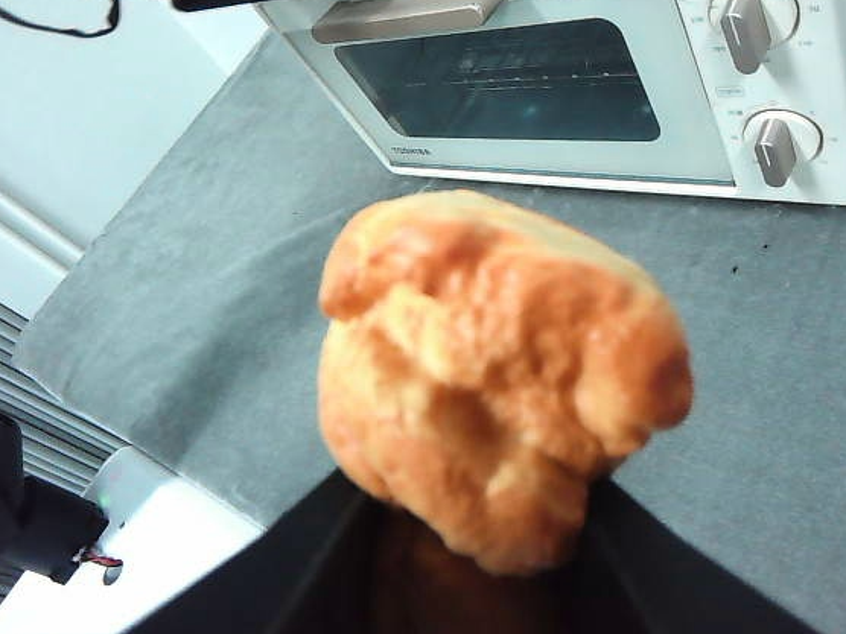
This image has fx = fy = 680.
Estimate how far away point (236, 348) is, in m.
0.598
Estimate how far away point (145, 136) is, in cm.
153.4
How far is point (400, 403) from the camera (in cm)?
8.1
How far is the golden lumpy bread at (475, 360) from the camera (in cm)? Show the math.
Actual size: about 4.5 cm
Opposite edges: (328, 258), (618, 460)
Size in pixels = sqrt((618 - 328)^2 + (460 - 258)^2) = 353 px
Depth = focal length * actual size / size in pixels = 680 * 4.5 / 353 = 8.7 cm
